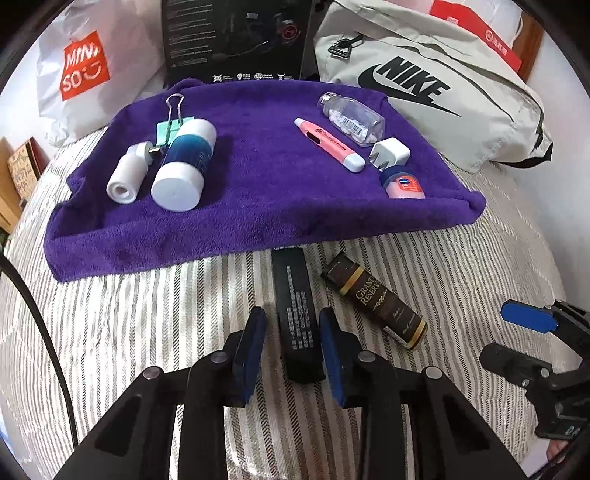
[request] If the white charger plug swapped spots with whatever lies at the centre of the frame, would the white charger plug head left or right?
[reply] Left
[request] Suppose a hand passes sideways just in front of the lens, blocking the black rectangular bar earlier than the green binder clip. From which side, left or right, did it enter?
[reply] Right
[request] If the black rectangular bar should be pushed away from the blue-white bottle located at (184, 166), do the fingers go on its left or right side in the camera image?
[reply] Left
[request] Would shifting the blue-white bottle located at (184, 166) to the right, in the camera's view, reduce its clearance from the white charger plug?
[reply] Yes
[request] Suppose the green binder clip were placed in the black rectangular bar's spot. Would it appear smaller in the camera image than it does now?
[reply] No
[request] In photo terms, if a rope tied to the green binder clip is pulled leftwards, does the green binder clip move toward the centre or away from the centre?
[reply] Away from the centre
